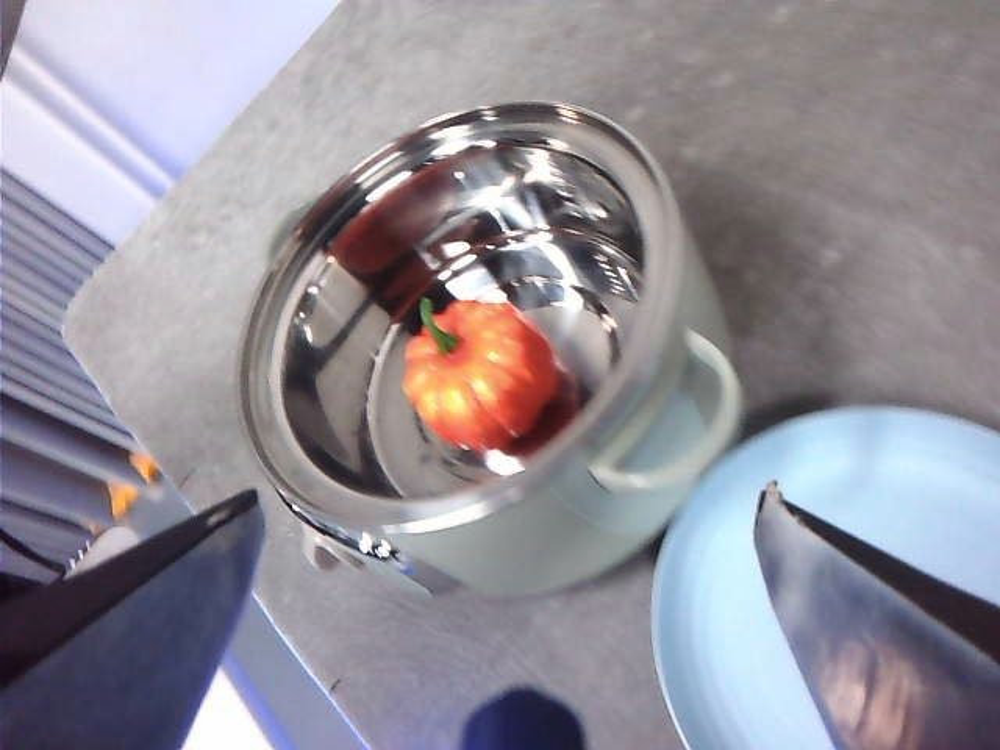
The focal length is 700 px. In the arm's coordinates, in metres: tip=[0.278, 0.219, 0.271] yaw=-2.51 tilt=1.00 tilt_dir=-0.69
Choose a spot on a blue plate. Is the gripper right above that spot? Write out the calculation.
Blue plate: pixel (907, 491)
Where the gripper would land: (695, 705)
Offset right in the picture ≈ 0.112 m
Offset up in the picture ≈ 0.089 m
Picture right, in the arm's axes = (cos(yaw), sin(yaw)) = (cos(-2.51), sin(-2.51)) = (-0.807, -0.590)
Picture up, in the arm's axes = (-sin(yaw), cos(yaw)) = (0.590, -0.807)
Move = offset right · picture right + offset up · picture up = 0.112 · (-0.807, -0.590) + 0.089 · (0.590, -0.807) = (-0.038, -0.138) m
Goal = tip + move = (0.278, 0.219) + (-0.038, -0.138) = (0.240, 0.081) m
Distance to move = √((-0.038)² + (-0.138)²) = 0.143 m
Lined up (within 0.02 m)? 0.143 ≥ 0.02, so no
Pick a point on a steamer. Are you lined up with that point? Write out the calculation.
Steamer: pixel (625, 485)
Where the gripper would land: (695, 705)
Offset right in the picture ≈ -0.004 m
Offset up in the picture ≈ 0.065 m
Picture right, in the arm's axes = (cos(yaw), sin(yaw)) = (cos(-2.51), sin(-2.51)) = (-0.807, -0.590)
Picture up, in the arm's axes = (-sin(yaw), cos(yaw)) = (0.590, -0.807)
Move = offset right · picture right + offset up · picture up = -0.004 · (-0.807, -0.590) + 0.065 · (0.590, -0.807) = (0.042, -0.050) m
Goal = tip + move = (0.278, 0.219) + (0.042, -0.050) = (0.320, 0.169) m
Distance to move = √(0.042² + (-0.050)²) = 0.065 m
Lined up (within 0.02 m)? 0.065 ≥ 0.02, so no
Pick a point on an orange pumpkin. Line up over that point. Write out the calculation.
Orange pumpkin: pixel (480, 375)
Where the gripper would land: (695, 705)
Offset right in the picture ≈ -0.074 m
Offset up in the picture ≈ 0.140 m
Picture right, in the arm's axes = (cos(yaw), sin(yaw)) = (cos(-2.51), sin(-2.51)) = (-0.807, -0.590)
Picture up, in the arm's axes = (-sin(yaw), cos(yaw)) = (0.590, -0.807)
Move = offset right · picture right + offset up · picture up = -0.074 · (-0.807, -0.590) + 0.140 · (0.590, -0.807) = (0.142, -0.069) m
Goal = tip + move = (0.278, 0.219) + (0.142, -0.069) = (0.420, 0.150) m
Distance to move = √(0.142² + (-0.069)²) = 0.158 m
Lined up before the move (within 0.02 m)? 0.158 ≥ 0.02, so no
